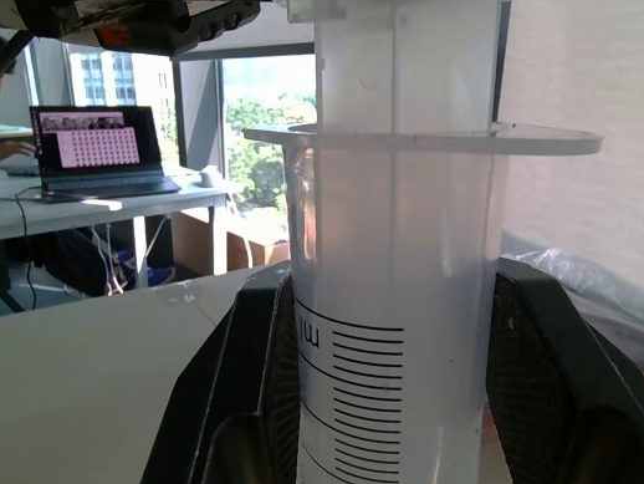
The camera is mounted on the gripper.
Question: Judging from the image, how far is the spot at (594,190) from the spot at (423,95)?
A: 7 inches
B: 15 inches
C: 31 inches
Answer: C: 31 inches

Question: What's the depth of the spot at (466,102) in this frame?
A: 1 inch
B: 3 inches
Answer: B: 3 inches

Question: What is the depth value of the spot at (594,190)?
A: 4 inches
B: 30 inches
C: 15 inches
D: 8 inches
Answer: B: 30 inches

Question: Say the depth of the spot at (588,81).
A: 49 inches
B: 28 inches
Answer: B: 28 inches

